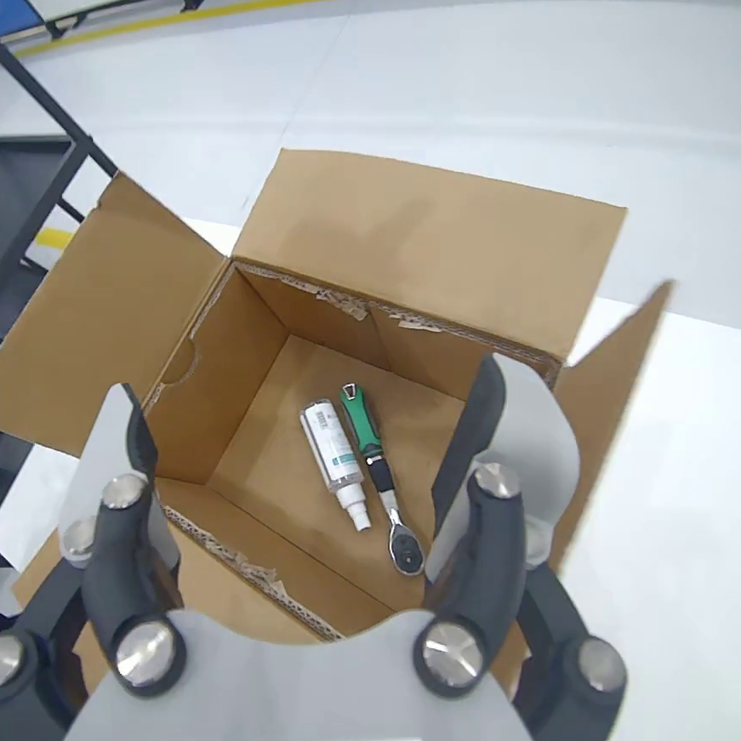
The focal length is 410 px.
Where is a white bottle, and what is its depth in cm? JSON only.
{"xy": [336, 459], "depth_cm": 41.3}
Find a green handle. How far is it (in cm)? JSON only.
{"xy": [362, 425], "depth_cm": 42.8}
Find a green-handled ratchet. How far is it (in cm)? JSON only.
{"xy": [404, 547], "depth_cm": 38.6}
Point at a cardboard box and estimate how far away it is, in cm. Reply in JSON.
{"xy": [385, 276], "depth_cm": 32.3}
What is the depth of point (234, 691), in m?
0.054
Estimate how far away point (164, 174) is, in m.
1.833
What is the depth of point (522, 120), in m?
1.345
